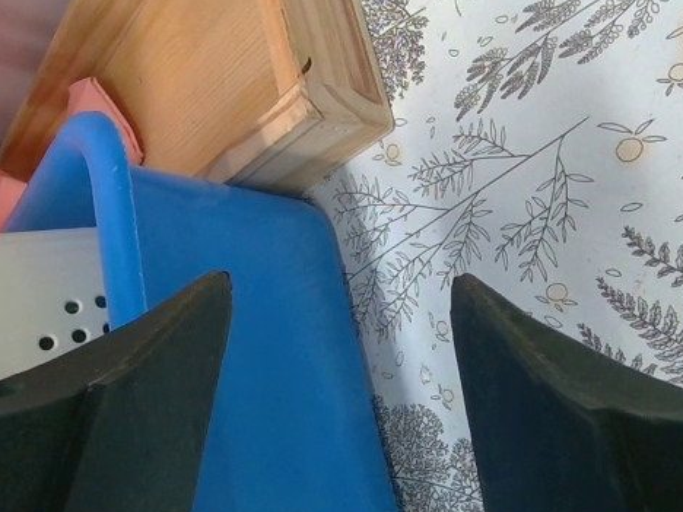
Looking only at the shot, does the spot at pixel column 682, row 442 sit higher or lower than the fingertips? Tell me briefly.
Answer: In the shot, the spot at pixel column 682, row 442 appears lower than the fingertips.
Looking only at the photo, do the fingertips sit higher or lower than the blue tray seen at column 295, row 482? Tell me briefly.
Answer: In the photo, the fingertips appear higher than the blue tray seen at column 295, row 482.
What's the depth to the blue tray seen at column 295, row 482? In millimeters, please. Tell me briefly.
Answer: It's about 210 millimetres away.
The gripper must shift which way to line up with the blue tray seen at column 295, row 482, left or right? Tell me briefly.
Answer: Left for the blue tray seen at column 295, row 482.
